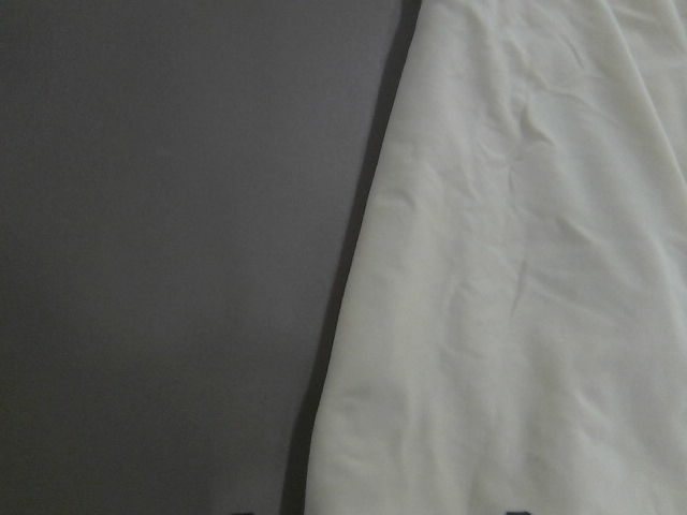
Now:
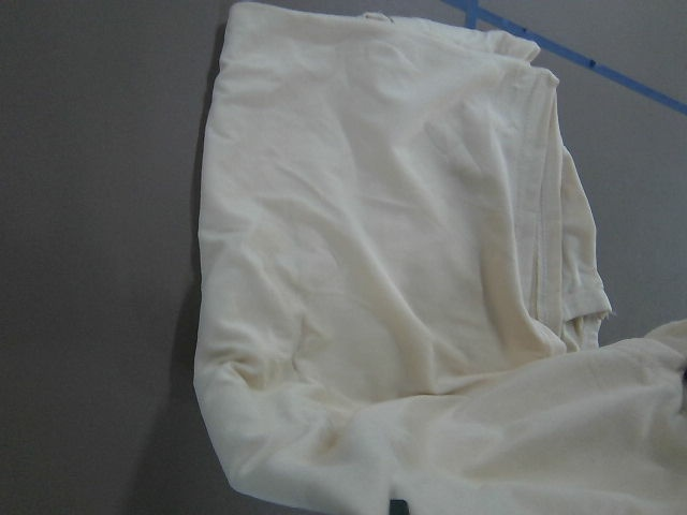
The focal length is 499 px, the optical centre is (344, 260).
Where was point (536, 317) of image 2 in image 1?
out of view
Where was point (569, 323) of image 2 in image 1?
out of view
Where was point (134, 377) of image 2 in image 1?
out of view
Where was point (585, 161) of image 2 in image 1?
out of view
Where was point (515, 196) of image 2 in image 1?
out of view
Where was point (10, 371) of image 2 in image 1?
out of view
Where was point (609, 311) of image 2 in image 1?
out of view
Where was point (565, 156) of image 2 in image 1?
out of view
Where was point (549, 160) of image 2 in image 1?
out of view
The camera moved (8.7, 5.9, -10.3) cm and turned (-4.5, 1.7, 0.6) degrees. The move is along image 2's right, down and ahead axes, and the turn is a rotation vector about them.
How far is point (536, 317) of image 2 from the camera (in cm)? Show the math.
In image 1: out of view, so can't triangulate
Depth by eye ≈ 37.3 cm
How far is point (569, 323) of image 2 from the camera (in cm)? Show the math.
In image 1: out of view, so can't triangulate
Depth by eye ≈ 38.8 cm
